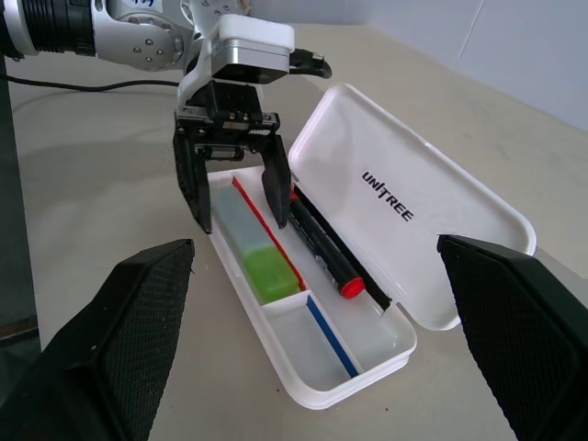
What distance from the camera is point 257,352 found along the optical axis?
0.22 m

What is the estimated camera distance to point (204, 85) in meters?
0.25

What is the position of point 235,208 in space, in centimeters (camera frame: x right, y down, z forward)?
(-4.5, -1.0, 29.9)

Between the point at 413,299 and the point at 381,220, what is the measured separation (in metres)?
0.06

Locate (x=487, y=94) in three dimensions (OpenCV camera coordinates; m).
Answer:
(0.386, -0.247, 0.703)

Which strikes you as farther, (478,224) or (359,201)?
(359,201)

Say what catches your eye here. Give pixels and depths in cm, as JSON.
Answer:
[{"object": "pencil case", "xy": [367, 363], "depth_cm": 21.9}, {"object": "green highlighter", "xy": [253, 248], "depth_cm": 26.7}]

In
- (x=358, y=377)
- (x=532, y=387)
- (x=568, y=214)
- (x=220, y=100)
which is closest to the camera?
(x=532, y=387)

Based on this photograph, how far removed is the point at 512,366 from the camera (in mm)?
69

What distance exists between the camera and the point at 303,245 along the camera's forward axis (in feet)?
0.94

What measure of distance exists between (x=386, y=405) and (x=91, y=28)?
12.68 inches

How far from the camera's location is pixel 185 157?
245 millimetres

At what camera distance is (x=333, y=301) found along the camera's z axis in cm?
25.2

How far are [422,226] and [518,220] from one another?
0.06 m

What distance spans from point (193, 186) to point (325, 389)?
5.83 inches

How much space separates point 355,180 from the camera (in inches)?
11.54

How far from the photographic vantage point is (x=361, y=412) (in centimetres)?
20.2

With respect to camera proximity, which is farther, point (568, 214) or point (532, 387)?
point (568, 214)
